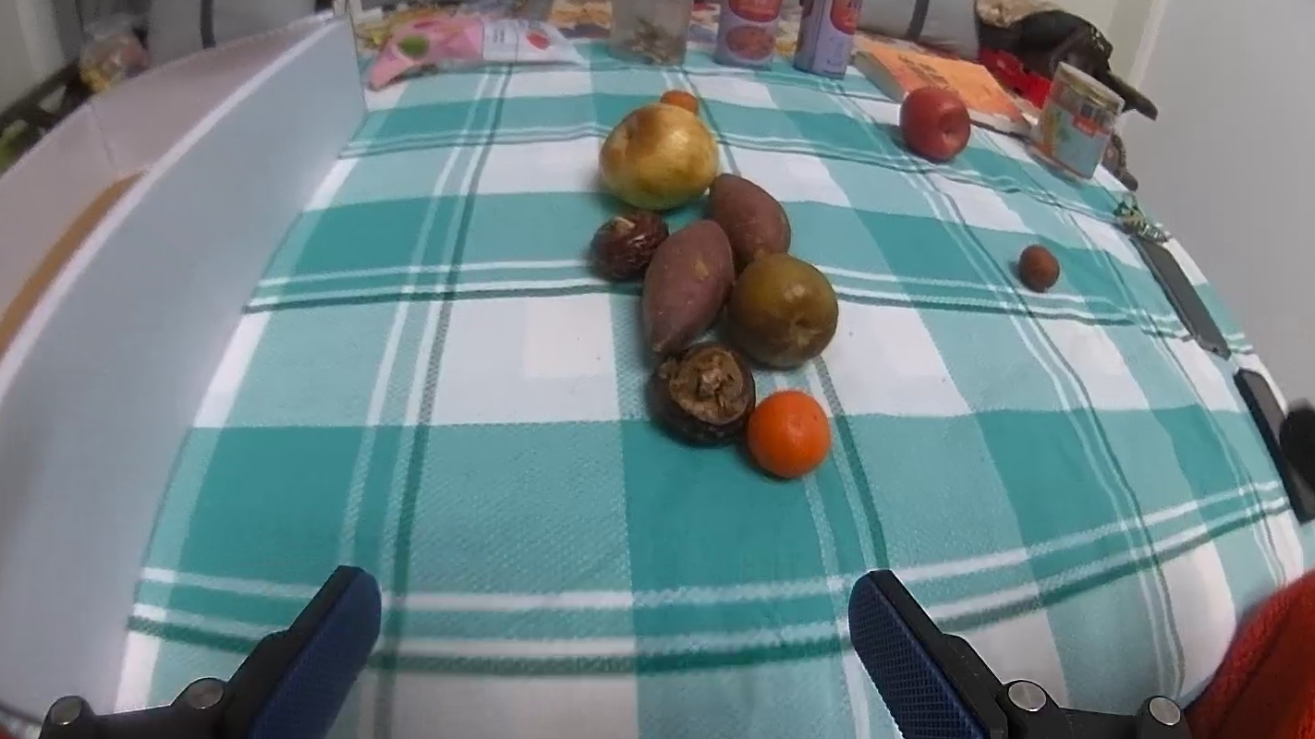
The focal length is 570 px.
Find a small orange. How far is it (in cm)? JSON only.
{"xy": [790, 434], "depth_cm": 20.0}
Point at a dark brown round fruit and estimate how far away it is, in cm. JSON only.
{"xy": [785, 305], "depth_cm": 22.1}
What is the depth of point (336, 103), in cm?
35.5
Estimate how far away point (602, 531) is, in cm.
19.7
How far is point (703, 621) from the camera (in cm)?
17.7
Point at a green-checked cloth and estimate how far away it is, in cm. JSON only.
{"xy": [615, 693], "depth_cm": 16.1}
